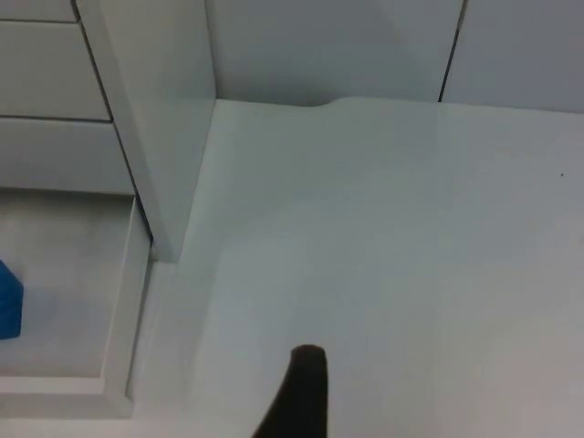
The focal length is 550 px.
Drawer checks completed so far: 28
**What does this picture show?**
It shows an empty white surface beside a white drawer unit with an open drawer, backed by pale panels.

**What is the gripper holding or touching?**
Nothing that can be seen.

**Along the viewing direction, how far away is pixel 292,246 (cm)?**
54.8cm

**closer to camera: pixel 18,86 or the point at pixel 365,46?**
pixel 18,86

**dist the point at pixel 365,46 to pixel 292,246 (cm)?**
24.9cm

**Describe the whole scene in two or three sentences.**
A bare white surface fills most of the view, with pale panels standing along its far edge. On the left is a white unit with drawers, and the lowest one is open with a blue object partly visible inside. A dark, blurry shape, probably part of the gripper, pokes in at the bottom.

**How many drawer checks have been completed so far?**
28 drawer checks

